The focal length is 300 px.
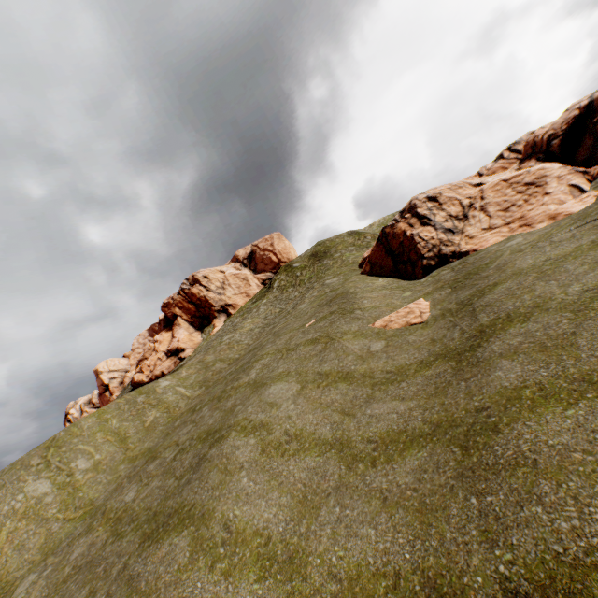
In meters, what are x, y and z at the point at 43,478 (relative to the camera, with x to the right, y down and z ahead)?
(-13.67, 9.62, 15.99)

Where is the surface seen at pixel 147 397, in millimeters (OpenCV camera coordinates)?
(-11569, 7511, 22781)

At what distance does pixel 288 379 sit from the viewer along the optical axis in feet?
44.9

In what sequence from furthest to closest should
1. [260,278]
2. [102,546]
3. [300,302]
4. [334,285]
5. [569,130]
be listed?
[260,278] > [300,302] > [334,285] > [569,130] > [102,546]

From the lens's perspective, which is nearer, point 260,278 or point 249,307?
point 249,307

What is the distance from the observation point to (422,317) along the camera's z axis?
1375cm

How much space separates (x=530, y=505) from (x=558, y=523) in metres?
0.42

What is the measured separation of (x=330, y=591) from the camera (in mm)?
5270

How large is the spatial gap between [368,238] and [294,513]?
39.3m

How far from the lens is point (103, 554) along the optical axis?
984 cm

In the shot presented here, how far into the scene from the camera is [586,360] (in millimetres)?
5969

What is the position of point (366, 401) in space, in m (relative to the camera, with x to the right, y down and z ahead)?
(2.30, 3.48, 10.17)

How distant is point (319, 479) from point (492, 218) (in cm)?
1844

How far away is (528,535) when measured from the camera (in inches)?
163

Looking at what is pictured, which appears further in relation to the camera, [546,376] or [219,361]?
[219,361]

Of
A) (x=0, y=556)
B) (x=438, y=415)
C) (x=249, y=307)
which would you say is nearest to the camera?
(x=438, y=415)

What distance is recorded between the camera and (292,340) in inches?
746

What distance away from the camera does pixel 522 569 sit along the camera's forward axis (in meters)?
3.91

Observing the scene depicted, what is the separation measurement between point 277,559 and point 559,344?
7.74m

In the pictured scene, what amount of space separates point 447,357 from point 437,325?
9.42 ft

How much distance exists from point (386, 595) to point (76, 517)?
15.6m

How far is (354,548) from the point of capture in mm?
5789

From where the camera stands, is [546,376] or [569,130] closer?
[546,376]
